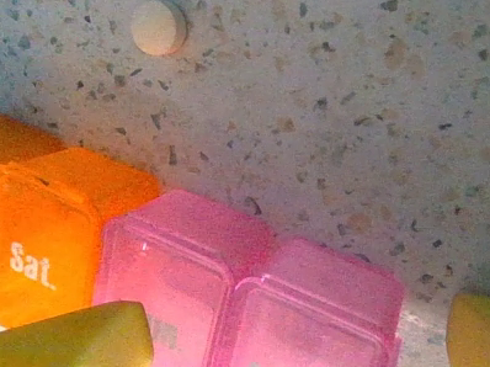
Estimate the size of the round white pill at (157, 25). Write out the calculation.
Actual size ≈ 1.1 cm
Endpoints: (154, 2), (162, 54)
Apparent size = √((162 - 154)² + (54 - 2)²) = 53 px
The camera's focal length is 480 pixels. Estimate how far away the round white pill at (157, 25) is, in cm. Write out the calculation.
Depth = focal length · actual size / apparent size = 480 · 1.1 / 53 = 10.0 cm
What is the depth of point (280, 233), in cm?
10.4
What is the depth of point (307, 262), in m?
0.091
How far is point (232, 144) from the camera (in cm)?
10.3
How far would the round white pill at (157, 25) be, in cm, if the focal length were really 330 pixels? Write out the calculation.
Depth = focal length · actual size / apparent size = 330 · 1.1 / 53 = 6.8 cm
